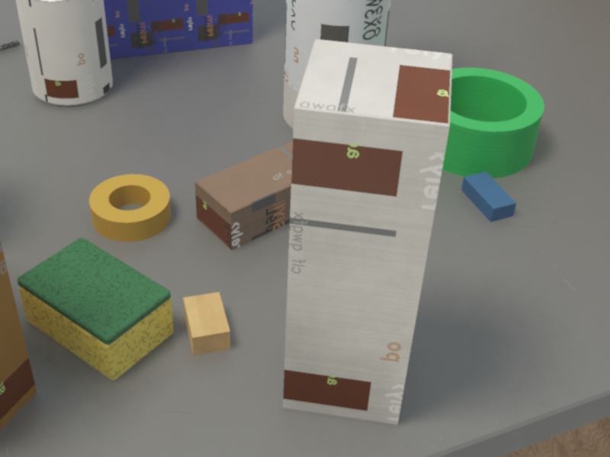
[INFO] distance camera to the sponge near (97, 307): 21.6 in
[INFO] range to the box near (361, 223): 17.3 in
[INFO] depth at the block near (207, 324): 22.5 in
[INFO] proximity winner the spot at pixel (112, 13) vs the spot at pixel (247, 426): the spot at pixel (247, 426)
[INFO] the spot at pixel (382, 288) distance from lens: 18.3 in
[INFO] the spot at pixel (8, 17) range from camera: 36.6 in
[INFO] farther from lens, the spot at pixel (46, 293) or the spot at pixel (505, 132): the spot at pixel (505, 132)
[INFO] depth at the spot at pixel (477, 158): 28.6 in
